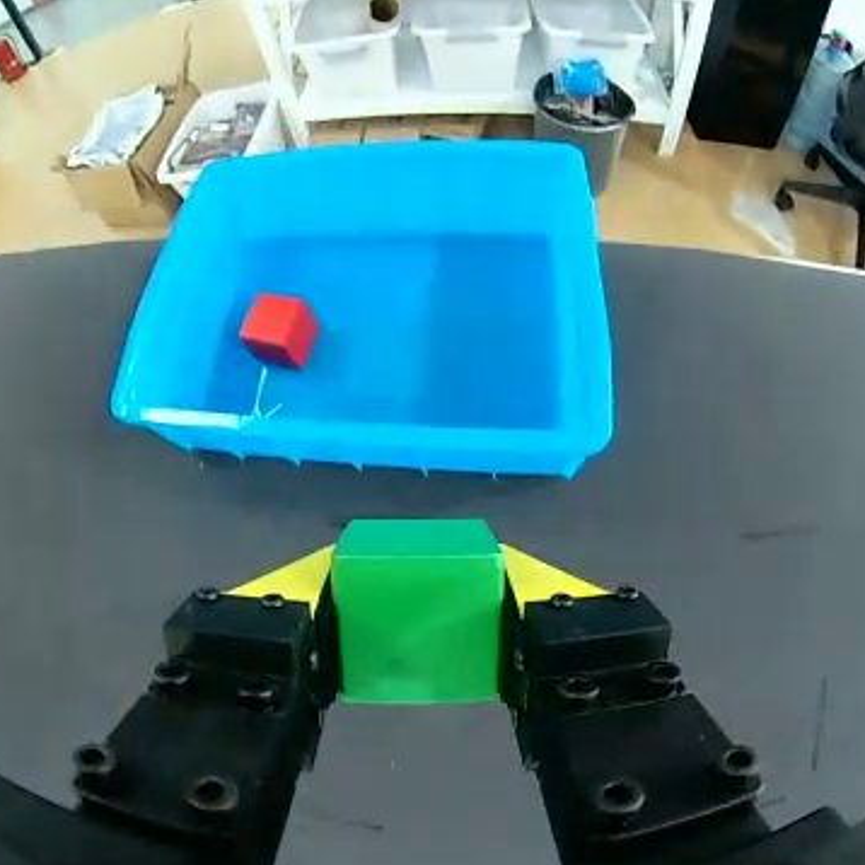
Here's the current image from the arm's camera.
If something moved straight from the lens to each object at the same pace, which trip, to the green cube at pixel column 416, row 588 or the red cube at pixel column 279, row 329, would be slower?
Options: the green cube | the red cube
the red cube
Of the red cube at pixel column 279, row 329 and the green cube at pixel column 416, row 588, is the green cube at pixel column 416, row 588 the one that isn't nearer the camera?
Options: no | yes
no
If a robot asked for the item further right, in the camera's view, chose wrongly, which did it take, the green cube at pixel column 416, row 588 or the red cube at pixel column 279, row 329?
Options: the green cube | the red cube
the red cube
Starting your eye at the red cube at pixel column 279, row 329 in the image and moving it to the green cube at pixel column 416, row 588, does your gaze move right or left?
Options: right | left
right
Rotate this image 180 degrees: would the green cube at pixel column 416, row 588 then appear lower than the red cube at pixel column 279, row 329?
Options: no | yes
no
